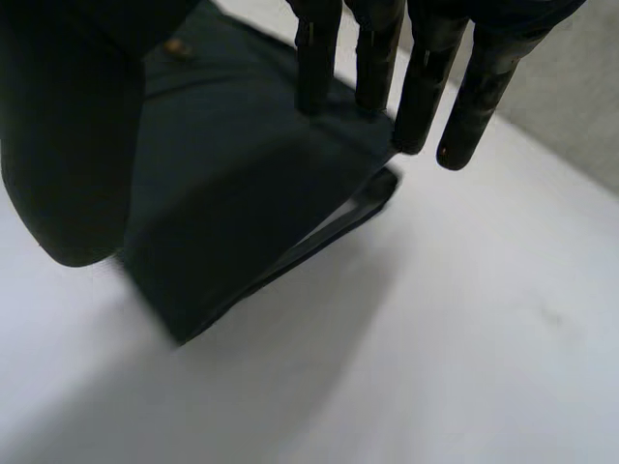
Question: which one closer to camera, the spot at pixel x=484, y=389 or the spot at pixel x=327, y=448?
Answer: the spot at pixel x=327, y=448

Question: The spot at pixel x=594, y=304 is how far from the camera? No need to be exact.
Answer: about 29 centimeters

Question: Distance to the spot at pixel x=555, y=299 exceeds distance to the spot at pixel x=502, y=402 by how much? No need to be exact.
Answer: about 8 centimeters

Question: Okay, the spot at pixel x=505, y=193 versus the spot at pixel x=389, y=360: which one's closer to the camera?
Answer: the spot at pixel x=389, y=360

